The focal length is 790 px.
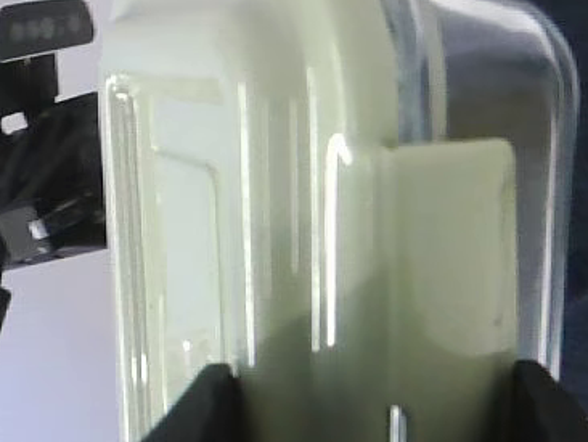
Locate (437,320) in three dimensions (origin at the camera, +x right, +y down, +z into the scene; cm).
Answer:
(1.7, 1.2, 9.1)

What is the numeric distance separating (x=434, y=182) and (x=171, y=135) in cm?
4.9

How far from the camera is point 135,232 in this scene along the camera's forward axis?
0.472ft

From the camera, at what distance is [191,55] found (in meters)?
0.111

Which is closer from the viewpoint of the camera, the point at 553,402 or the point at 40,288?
the point at 553,402

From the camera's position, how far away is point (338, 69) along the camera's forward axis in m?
0.089

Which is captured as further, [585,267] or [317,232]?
[585,267]

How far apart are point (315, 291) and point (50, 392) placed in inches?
41.47

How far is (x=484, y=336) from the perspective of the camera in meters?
0.094

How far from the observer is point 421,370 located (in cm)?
9.1

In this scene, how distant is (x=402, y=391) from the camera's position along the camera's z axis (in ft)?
0.299

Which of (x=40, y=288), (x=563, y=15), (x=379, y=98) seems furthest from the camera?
(x=40, y=288)

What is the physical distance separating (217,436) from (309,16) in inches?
1.98

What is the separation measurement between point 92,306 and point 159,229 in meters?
0.949

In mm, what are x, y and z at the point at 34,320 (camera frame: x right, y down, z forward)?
(-325, 127, 1039)

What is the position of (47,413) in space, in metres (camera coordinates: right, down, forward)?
(-0.324, 0.256, 1.083)

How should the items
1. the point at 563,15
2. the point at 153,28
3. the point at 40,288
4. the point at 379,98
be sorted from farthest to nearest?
the point at 40,288
the point at 563,15
the point at 153,28
the point at 379,98

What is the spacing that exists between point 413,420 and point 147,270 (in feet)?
0.214

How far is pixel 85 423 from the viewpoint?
3.603ft

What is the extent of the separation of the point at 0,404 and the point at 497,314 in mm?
1076

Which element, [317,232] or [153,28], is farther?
[153,28]

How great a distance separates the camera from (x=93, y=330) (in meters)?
1.056

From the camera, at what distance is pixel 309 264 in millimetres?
93
